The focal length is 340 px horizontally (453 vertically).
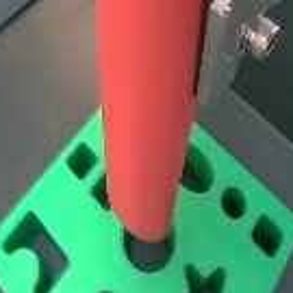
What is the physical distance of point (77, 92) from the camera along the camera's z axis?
1.522ft

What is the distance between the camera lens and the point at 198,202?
0.36 meters

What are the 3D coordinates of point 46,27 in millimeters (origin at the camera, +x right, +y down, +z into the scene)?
(-154, -138, 507)

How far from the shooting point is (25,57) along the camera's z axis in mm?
486

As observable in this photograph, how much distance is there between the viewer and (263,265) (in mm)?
334

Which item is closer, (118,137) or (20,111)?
(118,137)

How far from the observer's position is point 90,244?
1.113ft

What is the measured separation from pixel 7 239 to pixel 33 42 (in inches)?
9.58

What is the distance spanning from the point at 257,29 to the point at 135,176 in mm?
88

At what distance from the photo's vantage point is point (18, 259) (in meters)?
0.33

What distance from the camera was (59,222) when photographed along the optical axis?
347mm

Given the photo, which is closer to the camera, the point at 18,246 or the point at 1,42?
the point at 18,246

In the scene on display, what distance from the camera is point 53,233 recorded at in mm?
343

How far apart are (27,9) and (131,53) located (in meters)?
0.46

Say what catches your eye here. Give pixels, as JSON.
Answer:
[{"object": "green block", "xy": [163, 261]}]

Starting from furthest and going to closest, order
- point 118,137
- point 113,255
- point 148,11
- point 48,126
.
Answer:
point 48,126 → point 113,255 → point 118,137 → point 148,11

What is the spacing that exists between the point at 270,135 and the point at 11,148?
0.33m

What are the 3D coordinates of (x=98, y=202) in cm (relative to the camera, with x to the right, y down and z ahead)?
(-5.5, 4.8, 39.2)
